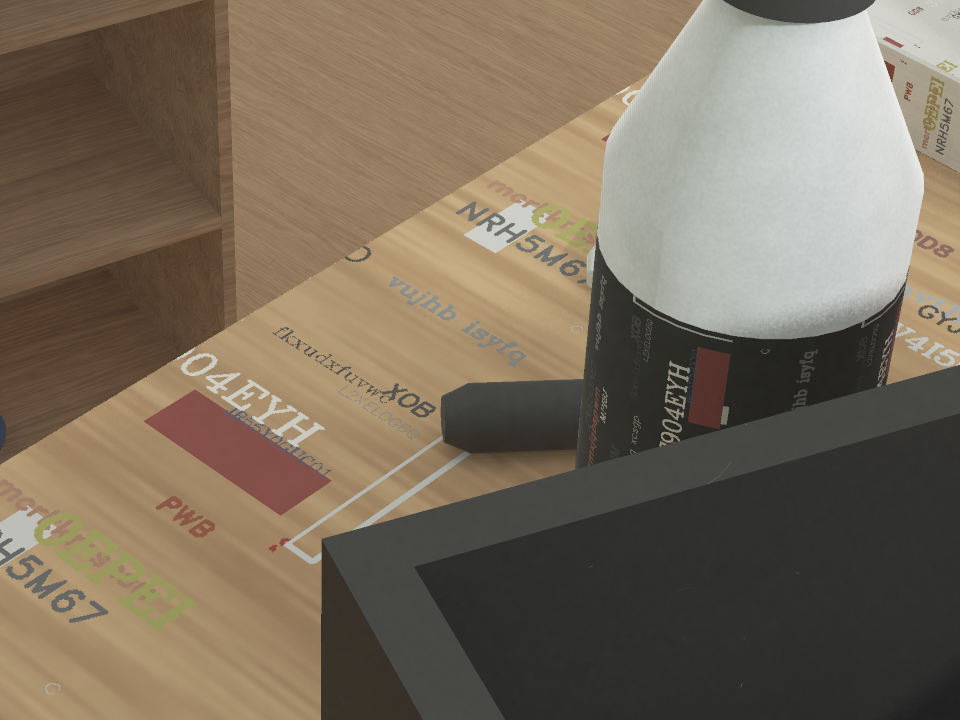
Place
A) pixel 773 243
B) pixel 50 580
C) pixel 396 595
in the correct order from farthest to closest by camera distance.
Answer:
pixel 50 580 → pixel 773 243 → pixel 396 595

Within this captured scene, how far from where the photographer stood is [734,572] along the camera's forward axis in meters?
0.288

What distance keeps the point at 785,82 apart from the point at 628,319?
5.5 centimetres

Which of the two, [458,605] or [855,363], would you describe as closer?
[458,605]

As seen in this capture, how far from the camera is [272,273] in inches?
81.70

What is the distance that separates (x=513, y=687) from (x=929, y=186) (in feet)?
1.212

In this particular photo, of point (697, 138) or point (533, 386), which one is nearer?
point (697, 138)

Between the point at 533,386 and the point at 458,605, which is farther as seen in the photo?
the point at 533,386

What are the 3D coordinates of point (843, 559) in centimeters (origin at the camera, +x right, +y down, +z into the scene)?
(4.6, 2.5, 29.5)

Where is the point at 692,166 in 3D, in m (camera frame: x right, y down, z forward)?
(0.036, -0.033, 0.398)

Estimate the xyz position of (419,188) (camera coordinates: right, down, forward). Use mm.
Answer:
(-56, -159, 2185)

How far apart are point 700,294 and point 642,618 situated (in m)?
0.129

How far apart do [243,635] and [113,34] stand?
4.677 ft

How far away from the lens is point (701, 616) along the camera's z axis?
29.0cm

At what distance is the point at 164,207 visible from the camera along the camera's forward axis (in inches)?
70.28

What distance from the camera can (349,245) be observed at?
211.2cm

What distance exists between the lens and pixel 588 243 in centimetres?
59.8

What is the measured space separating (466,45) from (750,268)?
2.007 m

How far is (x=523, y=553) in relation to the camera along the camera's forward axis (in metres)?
0.269

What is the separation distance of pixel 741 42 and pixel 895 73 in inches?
9.81

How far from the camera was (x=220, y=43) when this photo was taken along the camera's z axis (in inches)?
66.31

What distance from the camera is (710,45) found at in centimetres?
39.5

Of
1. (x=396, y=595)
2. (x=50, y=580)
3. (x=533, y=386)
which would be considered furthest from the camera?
(x=533, y=386)
